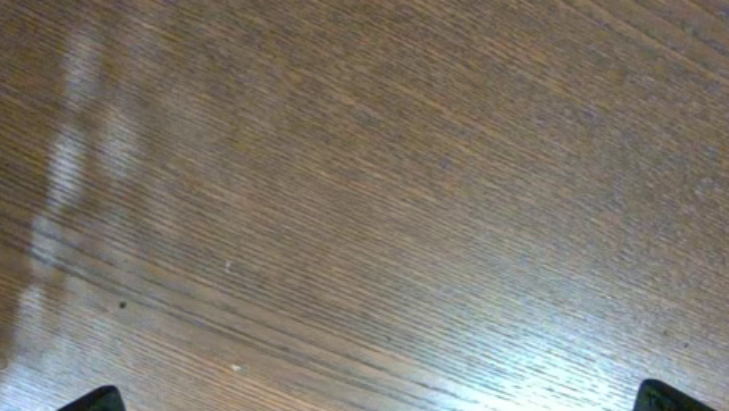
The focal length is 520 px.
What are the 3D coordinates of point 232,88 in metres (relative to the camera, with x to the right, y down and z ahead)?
(-0.045, -0.040, 0.181)

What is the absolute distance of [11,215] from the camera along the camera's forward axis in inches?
8.03

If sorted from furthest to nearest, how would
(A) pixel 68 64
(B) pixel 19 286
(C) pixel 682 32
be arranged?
(B) pixel 19 286 → (A) pixel 68 64 → (C) pixel 682 32

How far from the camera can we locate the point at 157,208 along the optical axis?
0.648 ft

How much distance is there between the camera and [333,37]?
0.173m

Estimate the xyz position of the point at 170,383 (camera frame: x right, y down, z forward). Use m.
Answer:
(-0.084, 0.077, 0.221)

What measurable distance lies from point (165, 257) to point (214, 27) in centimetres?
8.9

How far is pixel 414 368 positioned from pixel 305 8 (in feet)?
0.464

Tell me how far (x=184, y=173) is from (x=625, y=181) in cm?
15.8

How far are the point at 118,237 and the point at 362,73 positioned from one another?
0.114m

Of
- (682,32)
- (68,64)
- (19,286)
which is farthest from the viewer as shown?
(19,286)

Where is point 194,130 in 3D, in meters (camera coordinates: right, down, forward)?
(-0.061, -0.026, 0.187)

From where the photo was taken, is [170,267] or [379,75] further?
[170,267]

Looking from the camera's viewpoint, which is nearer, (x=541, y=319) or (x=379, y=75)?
(x=379, y=75)

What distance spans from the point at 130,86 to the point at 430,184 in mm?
111

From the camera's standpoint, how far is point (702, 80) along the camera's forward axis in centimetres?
16.5

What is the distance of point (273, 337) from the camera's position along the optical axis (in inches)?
8.23

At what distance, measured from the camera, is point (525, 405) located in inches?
8.16

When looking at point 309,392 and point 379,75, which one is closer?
point 379,75

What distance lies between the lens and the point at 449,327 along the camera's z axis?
0.656 ft

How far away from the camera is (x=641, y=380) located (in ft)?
0.653

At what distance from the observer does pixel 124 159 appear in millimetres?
193

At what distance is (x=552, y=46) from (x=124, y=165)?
0.156 meters
